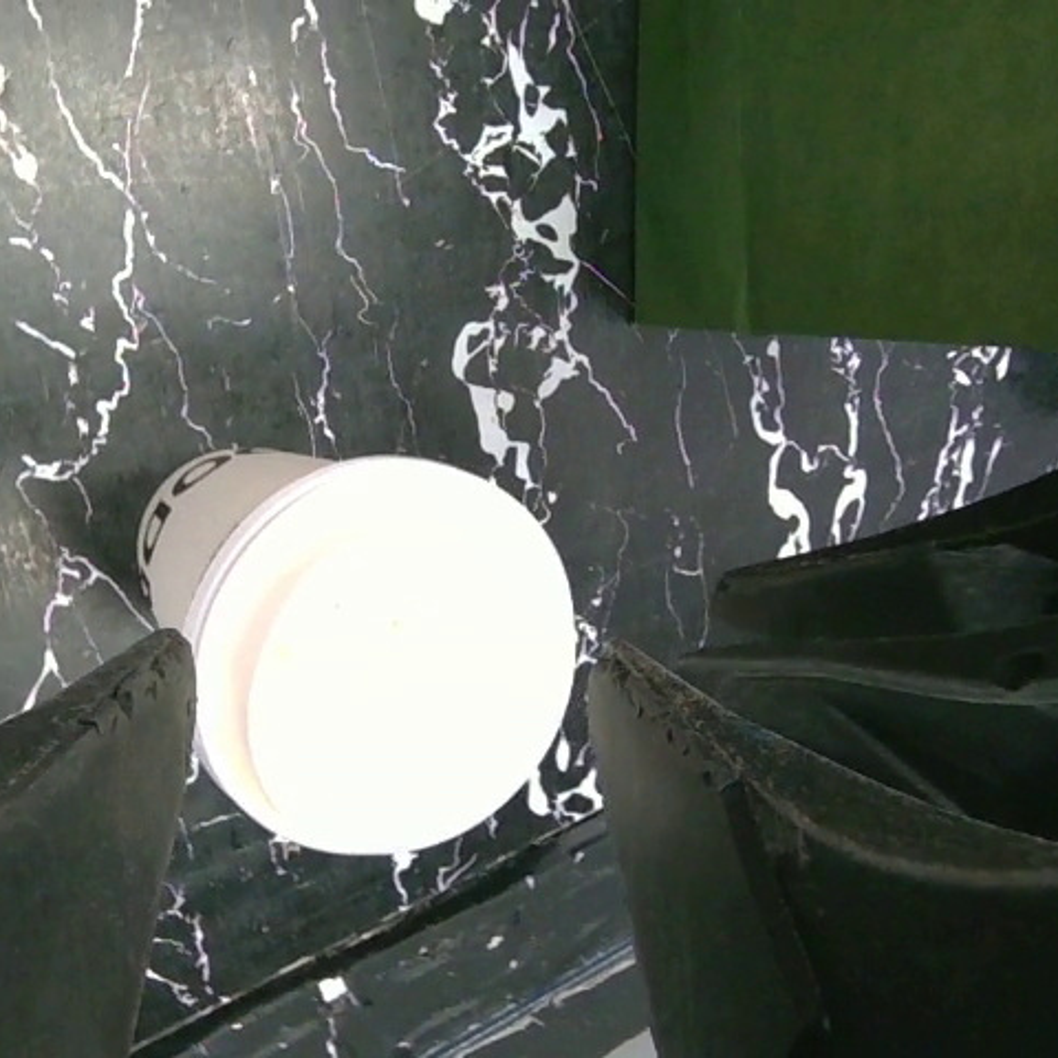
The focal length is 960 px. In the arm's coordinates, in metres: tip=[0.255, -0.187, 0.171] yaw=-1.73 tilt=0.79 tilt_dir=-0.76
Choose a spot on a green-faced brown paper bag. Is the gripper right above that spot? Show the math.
Green-faced brown paper bag: pixel (1048, 175)
Where the gripper would land: (297, 591)
Error right in the picture ≈ 0.177 m
Error up in the picture ≈ 0.081 m
Picture right, in the arm's axes = (cos(yaw), sin(yaw)) = (cos(-1.73), sin(-1.73)) = (-0.159, -0.987)
Picture up, in the arm's axes = (-sin(yaw), cos(yaw)) = (0.987, -0.159)
Move = error right × picture right + error up × picture up = 0.177 × (-0.159, -0.987) + 0.081 × (0.987, -0.159) = (0.052, -0.188) m
Goal = tip + move = (0.255, -0.187) + (0.052, -0.188) = (0.307, -0.375) m
Distance to move = √(0.052² + (-0.188)²) = 0.195 m
Lined up (within 0.02 m)? 0.195 ≥ 0.02, so no
